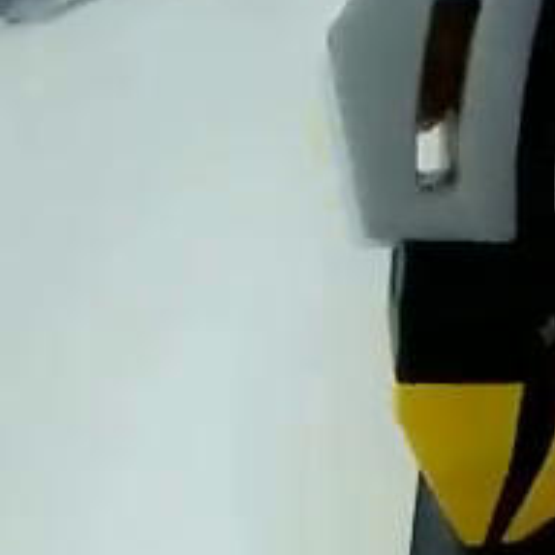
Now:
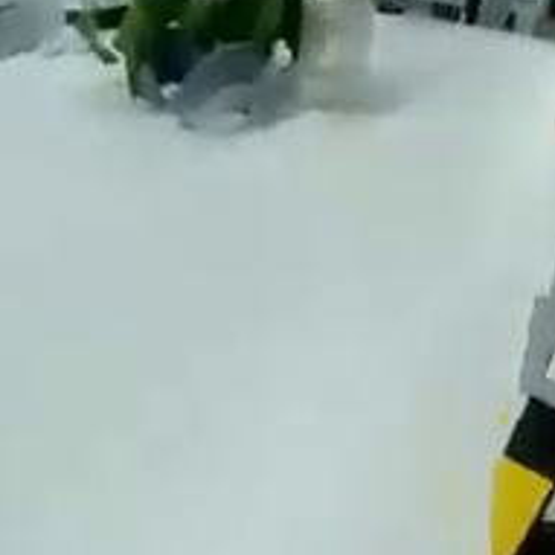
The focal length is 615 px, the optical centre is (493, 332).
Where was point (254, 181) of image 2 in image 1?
[87, 47]
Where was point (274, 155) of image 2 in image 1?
[107, 20]
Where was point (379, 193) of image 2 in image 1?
[222, 22]
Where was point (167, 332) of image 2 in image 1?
[5, 211]
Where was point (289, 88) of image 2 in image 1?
out of view
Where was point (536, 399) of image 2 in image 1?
moved
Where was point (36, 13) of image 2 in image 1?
out of view
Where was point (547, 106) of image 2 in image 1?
out of view
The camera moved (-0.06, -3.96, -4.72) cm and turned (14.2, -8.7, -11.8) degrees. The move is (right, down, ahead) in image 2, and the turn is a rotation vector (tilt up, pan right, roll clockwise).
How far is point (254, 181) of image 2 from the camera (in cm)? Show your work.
Same point in image 1: (87, 47)
Lens distortion: too large to triangulate
Depth ≈ 47.5 cm
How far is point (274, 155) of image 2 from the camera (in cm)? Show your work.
Same point in image 1: (107, 20)
Lens distortion: too large to triangulate
Depth ≈ 52.9 cm
